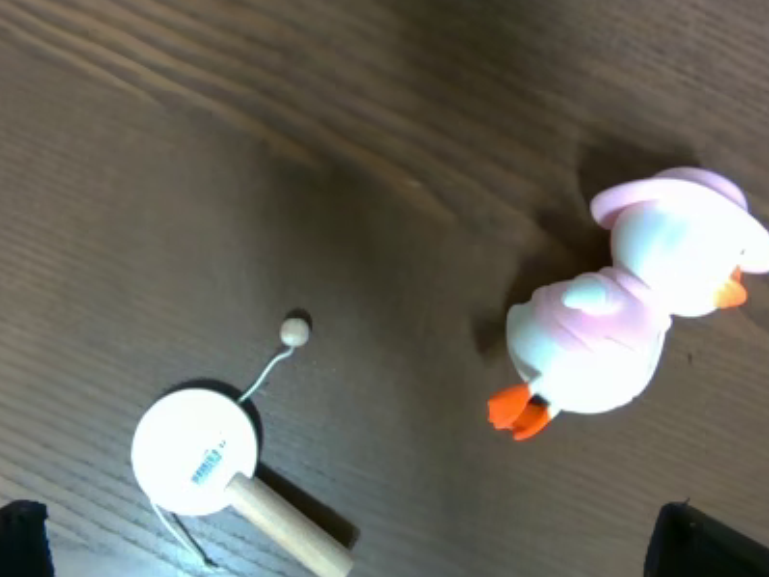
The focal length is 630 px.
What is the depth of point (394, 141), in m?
0.271
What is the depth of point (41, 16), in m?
0.265
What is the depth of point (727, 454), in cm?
27.4
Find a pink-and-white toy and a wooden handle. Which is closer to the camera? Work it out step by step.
Pink-and-white toy: pixel (586, 332), depth ≈ 22.2 cm
Wooden handle: pixel (265, 508), depth ≈ 24.8 cm
Depths: 22.2 < 24.8
Answer: pink-and-white toy
